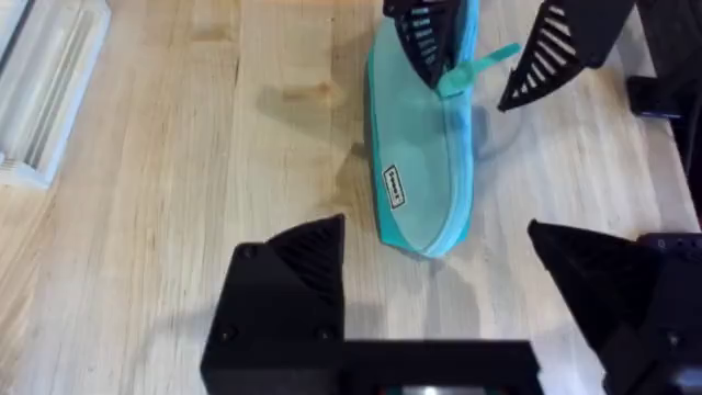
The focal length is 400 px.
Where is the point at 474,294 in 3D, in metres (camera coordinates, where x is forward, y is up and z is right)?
(0.348, -0.081, 0.110)

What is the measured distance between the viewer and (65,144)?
1.135 feet

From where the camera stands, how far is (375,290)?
339mm

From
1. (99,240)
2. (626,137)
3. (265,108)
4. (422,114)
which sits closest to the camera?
(422,114)

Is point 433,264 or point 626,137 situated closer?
point 433,264

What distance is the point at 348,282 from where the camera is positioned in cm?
33.8

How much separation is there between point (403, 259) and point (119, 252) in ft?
0.774

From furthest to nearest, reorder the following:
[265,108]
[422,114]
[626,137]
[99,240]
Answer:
[626,137] > [265,108] > [99,240] > [422,114]

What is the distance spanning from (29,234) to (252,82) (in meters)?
0.225

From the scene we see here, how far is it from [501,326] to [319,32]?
330 millimetres

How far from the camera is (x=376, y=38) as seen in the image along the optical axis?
1.248 ft

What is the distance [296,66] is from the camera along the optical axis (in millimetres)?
394

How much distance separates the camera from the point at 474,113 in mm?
403

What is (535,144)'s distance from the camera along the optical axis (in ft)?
1.314

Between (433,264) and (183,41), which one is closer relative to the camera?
(433,264)

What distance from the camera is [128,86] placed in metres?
0.368

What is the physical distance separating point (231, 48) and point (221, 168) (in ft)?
0.412

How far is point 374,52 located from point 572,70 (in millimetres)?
187

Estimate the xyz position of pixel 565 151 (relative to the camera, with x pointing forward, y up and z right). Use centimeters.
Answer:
(40.2, 5.0, 21.9)

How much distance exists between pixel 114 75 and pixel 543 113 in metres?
0.421

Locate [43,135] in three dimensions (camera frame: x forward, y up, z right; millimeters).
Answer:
(335, 55, -256)

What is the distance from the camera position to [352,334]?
12.85 inches
